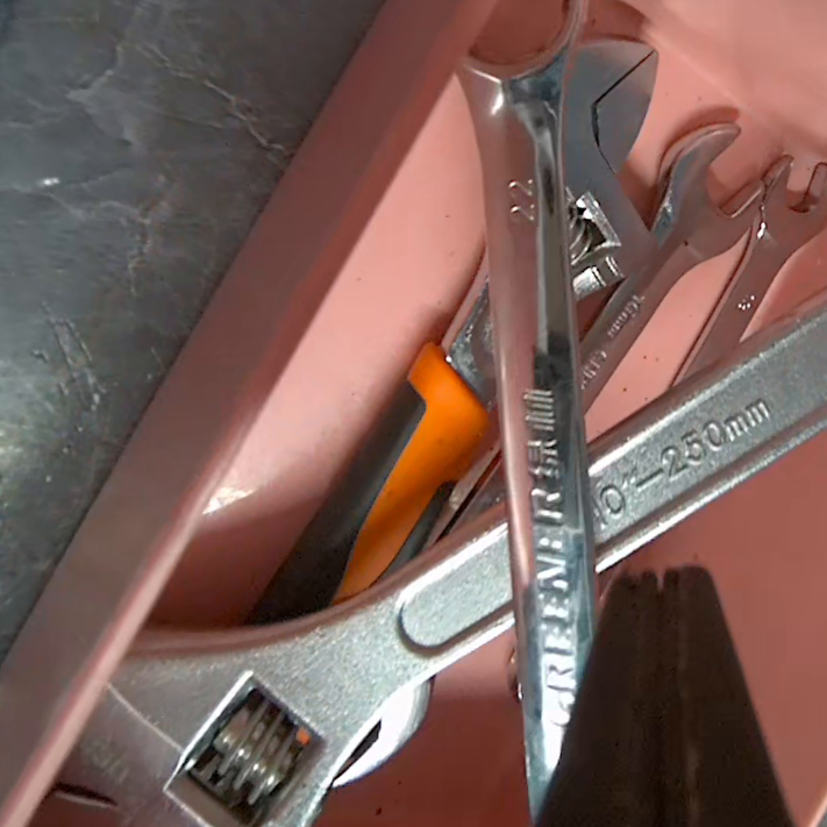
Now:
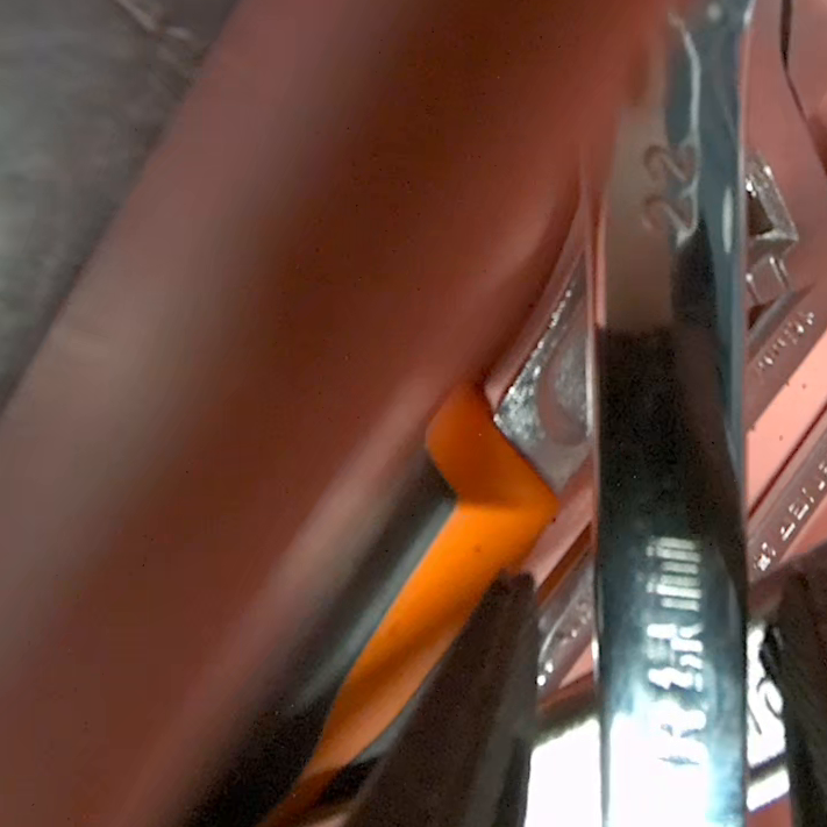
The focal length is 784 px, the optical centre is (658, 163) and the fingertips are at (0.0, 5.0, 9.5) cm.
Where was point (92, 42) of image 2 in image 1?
[236, 153]
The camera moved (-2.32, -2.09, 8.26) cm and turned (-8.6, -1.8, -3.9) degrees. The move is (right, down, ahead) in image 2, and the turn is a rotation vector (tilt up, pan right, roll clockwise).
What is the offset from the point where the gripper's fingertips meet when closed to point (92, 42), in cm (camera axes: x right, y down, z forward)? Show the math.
In image 1: (236, 153)
Lens distortion: small
With the camera's turn undone = (236, 153) rotated by (8.6, 1.8, 3.9) degrees = (267, 7)
Parallax in x = 267 − 92 = 175 px
Pixels from centre = 267 − 658 = -391 px
Depth = (focal length × move right − pixels from centre × move ahead) / parallax = (784 × (-2.32) − (-391) × 8.26) / 175 = (-1818.88 − (-3229.66)) / 175 = 1410.78 / 175 = 8.1 cm
Right of the camera = (x − centre x) × depth / focal length = (92 − 658) × 8.1 / 784 = -5.8 cm
Down from the camera = (y − centre y) × depth / focal length = (42 − 163) × 8.1 / 784 = -1.3 cm
From the fingertips = (right, down, depth) − fingertips = (-5.8, -1.3, 8.1) − (0.0, 5.0, 9.5) = (-5.8, -6.3, -1.4) cm
If I closed now, would that point be between the fingertips? no
